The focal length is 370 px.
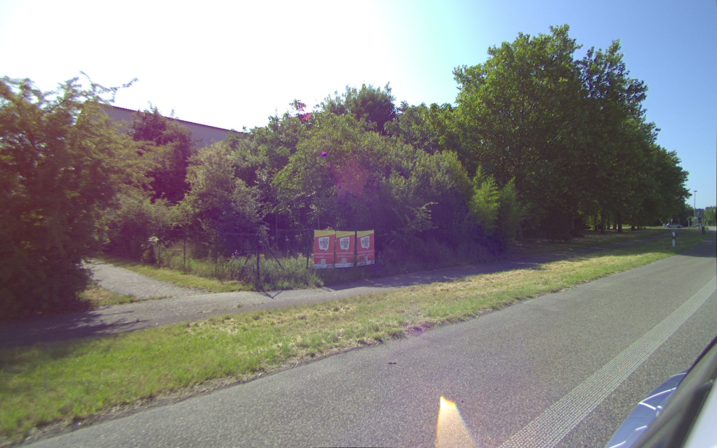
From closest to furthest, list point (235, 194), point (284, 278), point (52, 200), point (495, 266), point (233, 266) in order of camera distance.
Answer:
1. point (52, 200)
2. point (284, 278)
3. point (233, 266)
4. point (495, 266)
5. point (235, 194)

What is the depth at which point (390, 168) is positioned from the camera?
19.6 metres

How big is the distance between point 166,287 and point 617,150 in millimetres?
30715

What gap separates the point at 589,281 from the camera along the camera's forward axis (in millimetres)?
9472

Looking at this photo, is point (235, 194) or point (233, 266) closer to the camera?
point (233, 266)

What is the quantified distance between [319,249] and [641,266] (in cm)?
1102

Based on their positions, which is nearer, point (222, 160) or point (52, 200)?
point (52, 200)

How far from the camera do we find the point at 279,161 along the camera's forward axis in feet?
77.7

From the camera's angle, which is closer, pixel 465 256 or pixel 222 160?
pixel 465 256

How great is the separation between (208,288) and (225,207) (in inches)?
317

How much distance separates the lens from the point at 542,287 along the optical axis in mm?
8269

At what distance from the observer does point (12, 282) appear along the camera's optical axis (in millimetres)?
7094

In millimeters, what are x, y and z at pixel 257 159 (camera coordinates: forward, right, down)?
(22081, -5722, -3444)

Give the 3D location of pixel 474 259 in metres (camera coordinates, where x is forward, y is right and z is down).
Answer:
(17.40, 5.69, 1.78)

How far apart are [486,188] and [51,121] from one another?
58.3 ft

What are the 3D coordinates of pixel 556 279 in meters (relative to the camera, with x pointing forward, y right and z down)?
(9.49, 5.18, 1.46)

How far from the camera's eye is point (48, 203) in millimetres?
6881

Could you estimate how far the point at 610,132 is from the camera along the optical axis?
1001 inches

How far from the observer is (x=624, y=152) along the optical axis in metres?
24.4

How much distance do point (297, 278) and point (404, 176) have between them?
9260 millimetres

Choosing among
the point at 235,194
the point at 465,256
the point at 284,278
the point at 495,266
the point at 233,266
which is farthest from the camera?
the point at 235,194

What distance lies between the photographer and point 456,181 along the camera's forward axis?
18.1 m

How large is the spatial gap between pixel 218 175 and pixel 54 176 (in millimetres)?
12225
